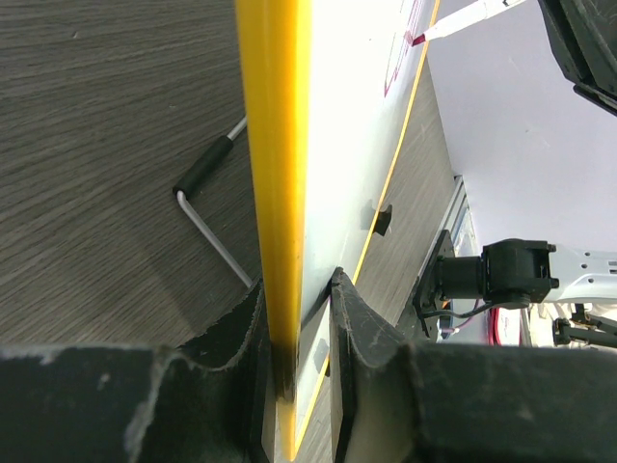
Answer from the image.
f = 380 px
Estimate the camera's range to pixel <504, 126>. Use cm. Depth: 68.6 cm.
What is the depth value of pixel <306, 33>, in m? 0.047 m.
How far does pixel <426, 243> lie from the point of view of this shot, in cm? Estimated at 55.8 cm.
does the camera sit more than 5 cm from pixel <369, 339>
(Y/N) Y
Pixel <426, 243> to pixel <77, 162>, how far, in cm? The distance is about 48.1 cm.
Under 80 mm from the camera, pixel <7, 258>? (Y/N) N
